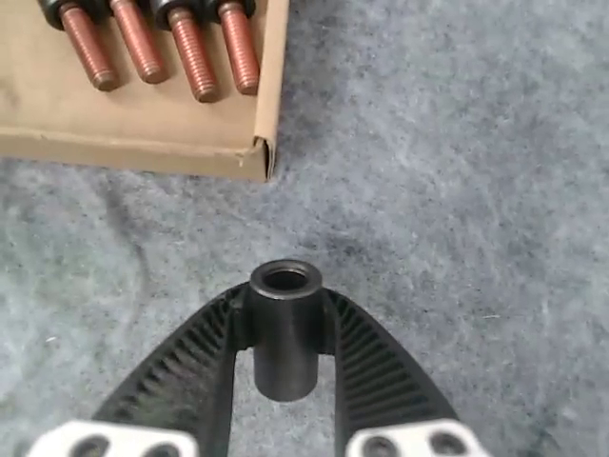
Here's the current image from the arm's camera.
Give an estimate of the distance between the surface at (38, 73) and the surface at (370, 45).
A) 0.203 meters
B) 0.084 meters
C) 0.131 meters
C) 0.131 meters

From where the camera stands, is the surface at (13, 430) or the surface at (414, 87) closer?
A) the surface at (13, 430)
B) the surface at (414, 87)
A) the surface at (13, 430)

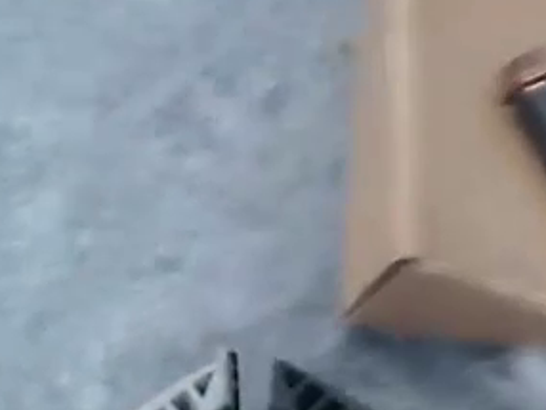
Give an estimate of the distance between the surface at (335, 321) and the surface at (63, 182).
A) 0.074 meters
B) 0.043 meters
A) 0.074 meters

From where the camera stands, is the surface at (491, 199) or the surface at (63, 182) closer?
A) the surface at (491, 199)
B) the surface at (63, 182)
B) the surface at (63, 182)

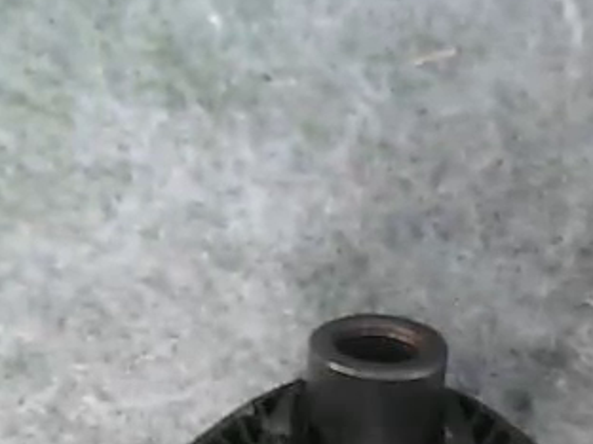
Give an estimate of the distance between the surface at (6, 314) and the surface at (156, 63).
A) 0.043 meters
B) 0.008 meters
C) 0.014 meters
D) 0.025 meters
A) 0.043 meters

